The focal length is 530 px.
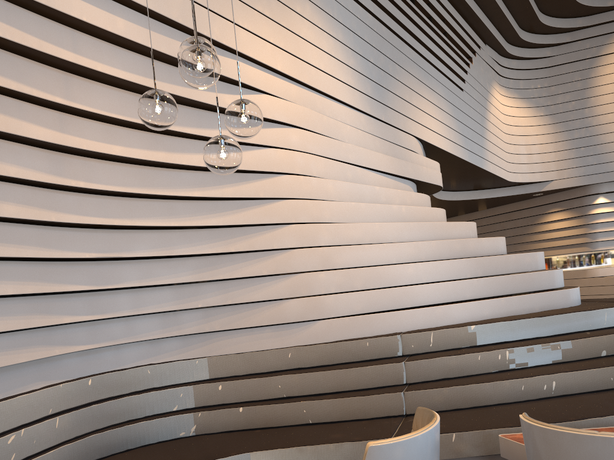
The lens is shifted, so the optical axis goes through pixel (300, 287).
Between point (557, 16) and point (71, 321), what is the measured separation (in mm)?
10282

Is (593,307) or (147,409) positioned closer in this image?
(147,409)

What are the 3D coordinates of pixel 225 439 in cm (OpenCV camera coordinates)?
(-50, 102, 351)

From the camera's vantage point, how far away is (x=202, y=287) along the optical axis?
368 centimetres

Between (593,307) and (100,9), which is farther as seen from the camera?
(593,307)

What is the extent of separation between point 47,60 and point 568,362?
3.96m

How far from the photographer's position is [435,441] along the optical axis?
205 centimetres

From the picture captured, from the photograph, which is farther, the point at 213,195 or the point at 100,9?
the point at 213,195

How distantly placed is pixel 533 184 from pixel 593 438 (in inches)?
378

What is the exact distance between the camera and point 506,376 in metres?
3.77

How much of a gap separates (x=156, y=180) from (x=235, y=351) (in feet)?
4.35

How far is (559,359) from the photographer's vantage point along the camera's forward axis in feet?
13.1

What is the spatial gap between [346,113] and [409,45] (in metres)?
2.12

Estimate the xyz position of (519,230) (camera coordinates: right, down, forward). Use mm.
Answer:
(4931, -1269, 11919)

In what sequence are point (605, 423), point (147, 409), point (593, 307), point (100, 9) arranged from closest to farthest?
point (100, 9)
point (605, 423)
point (147, 409)
point (593, 307)

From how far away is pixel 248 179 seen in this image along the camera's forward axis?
12.0 ft

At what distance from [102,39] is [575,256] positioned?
36.5 feet

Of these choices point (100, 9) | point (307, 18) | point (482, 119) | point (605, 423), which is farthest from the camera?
point (482, 119)

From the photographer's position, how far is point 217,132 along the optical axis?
3412 mm

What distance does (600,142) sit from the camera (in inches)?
389

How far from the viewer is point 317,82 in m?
4.20

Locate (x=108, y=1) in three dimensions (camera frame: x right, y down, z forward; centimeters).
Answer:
(-96, -143, 265)

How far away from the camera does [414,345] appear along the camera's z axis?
13.0 ft
